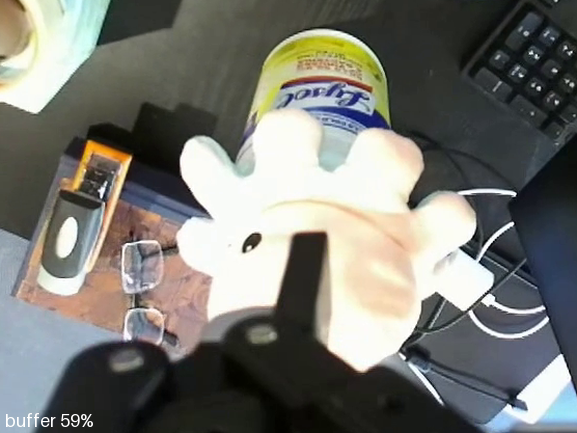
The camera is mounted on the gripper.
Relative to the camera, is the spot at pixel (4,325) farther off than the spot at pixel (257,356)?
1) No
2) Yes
2

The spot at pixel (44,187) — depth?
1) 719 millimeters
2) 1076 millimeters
1

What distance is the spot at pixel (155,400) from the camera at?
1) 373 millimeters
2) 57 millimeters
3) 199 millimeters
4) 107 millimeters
4

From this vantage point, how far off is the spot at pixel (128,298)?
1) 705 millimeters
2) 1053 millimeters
1

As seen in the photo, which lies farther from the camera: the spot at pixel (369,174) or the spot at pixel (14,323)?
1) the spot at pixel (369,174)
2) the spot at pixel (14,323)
2

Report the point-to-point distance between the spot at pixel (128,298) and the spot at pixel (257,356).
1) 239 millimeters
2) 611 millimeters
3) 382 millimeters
2

